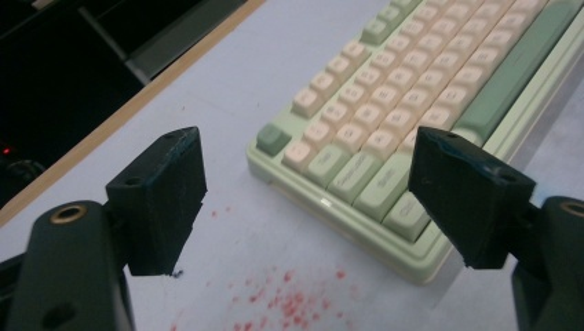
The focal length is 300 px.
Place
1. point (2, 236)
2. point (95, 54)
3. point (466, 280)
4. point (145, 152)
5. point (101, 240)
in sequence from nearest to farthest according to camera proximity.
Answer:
point (101, 240), point (145, 152), point (466, 280), point (2, 236), point (95, 54)

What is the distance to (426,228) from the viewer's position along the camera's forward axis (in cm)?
14.6

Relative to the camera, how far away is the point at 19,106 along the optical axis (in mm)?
1365

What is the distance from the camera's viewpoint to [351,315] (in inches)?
6.07

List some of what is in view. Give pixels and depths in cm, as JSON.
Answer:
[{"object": "keyboard", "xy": [413, 259], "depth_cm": 14.0}]

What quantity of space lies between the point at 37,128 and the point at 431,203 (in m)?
1.864

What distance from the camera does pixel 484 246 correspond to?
7.7cm

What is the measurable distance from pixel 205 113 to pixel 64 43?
143.5cm

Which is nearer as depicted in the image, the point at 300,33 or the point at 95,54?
the point at 300,33

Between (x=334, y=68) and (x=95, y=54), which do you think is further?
(x=95, y=54)

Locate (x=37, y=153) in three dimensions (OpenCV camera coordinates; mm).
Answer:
(-1278, -62, 1489)

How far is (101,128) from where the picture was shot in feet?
1.392

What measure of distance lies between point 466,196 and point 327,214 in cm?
9.9

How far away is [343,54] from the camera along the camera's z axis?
228mm

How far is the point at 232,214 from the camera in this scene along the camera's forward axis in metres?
0.224

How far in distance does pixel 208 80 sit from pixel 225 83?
32 millimetres

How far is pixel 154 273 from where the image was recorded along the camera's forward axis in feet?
0.256

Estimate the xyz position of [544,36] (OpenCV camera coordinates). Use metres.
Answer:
(0.153, -0.078, 0.180)
